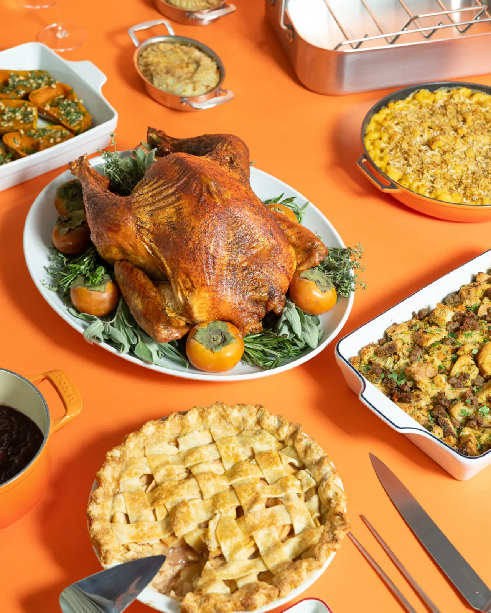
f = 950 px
Not the length, the width: how wide is the roasted whole turkey? A rough figure will do. 0.2 m.
Looking at the small stainless steel pan at pixel <173, 97>, how wide is it? A rough figure will do. 0.1 m.
Wider than 0.09 m? I mean the roasted squash slice at pixel <62, 107>. Return a boolean. False
the depth at the small stainless steel pan at pixel <173, 97>? A rough figure will do. 1.3 m.
